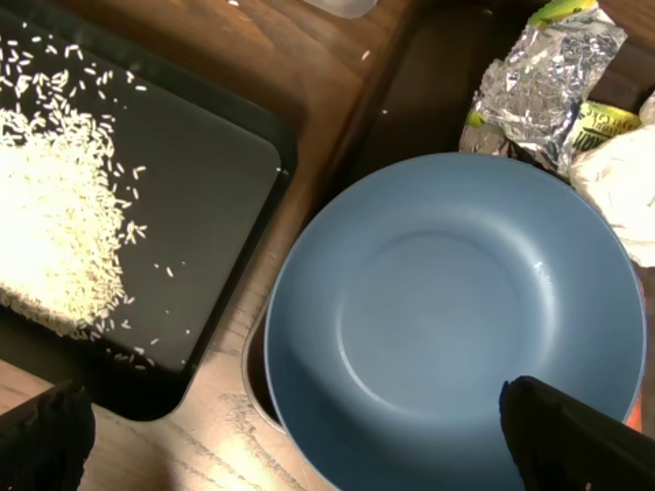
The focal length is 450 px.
Q: Counting pixel columns from the left edge, does the black tray at (213, 145) come before the middle column?
[1] no
[2] yes
A: [2]
Q: To move the blue plate at (459, 285) off the picture by the shortest route, should it be slid left or right?
[1] right
[2] left
A: [1]
Q: With x growing to the right, is centre_x minus the black tray at (213, 145)'s x less than zero?
[1] no
[2] yes
A: [1]
